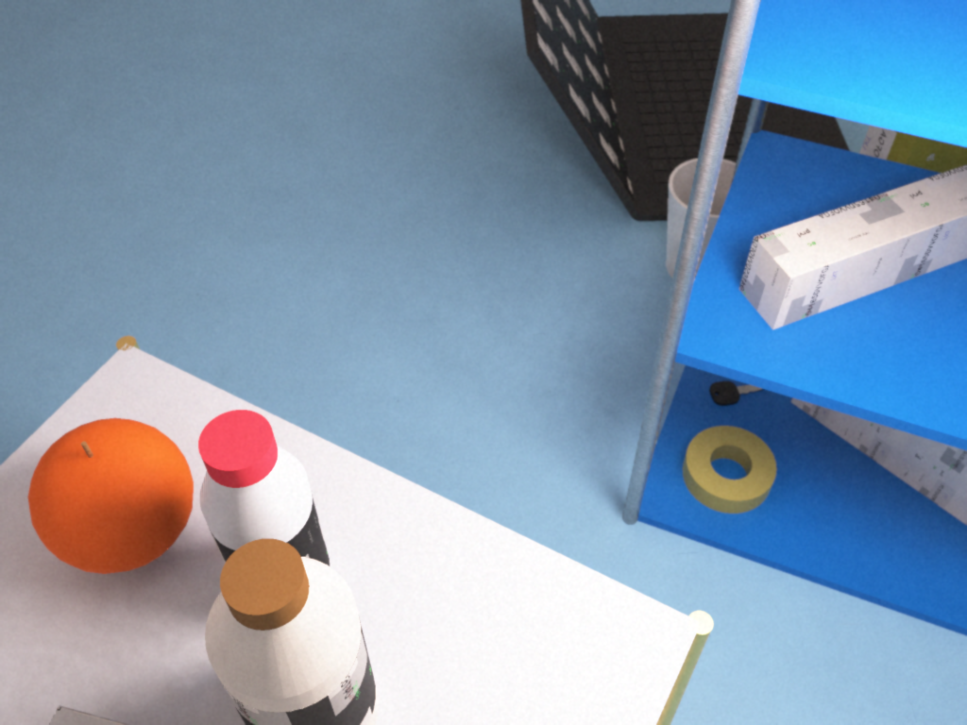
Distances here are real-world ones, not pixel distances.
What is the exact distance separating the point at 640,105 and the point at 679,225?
26.2 cm

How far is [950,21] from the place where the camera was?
465 millimetres

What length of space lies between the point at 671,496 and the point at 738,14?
0.425m

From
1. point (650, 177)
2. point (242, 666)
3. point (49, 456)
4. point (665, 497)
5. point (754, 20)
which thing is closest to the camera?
point (242, 666)

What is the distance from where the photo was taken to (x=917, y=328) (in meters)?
0.601

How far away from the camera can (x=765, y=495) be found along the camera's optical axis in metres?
0.738

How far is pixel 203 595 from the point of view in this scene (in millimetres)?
490

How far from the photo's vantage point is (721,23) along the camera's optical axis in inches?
45.57

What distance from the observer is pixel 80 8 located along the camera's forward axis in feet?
3.955

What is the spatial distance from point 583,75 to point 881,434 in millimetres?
443

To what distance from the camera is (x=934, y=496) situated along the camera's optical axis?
742mm

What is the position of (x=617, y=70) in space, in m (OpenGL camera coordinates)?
(0.151, 0.331, -1.098)

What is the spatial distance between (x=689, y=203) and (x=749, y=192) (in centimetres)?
20.4

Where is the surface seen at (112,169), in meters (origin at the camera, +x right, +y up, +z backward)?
(-0.387, 0.202, -1.013)

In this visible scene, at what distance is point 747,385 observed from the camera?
0.815 metres

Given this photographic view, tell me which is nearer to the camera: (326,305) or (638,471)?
(638,471)

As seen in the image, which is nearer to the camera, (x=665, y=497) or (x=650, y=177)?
(x=665, y=497)
